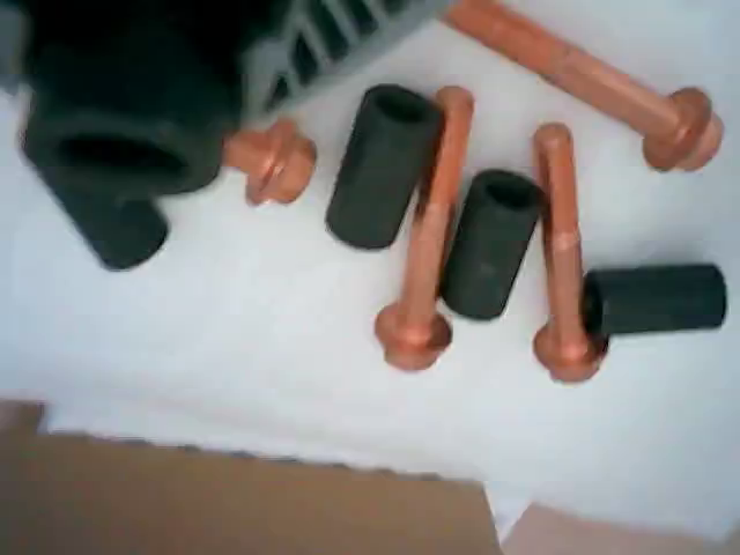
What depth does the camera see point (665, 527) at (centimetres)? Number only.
18.8

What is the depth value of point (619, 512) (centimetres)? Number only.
18.7

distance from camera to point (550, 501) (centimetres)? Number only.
18.5

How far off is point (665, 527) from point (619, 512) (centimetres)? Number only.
1.9

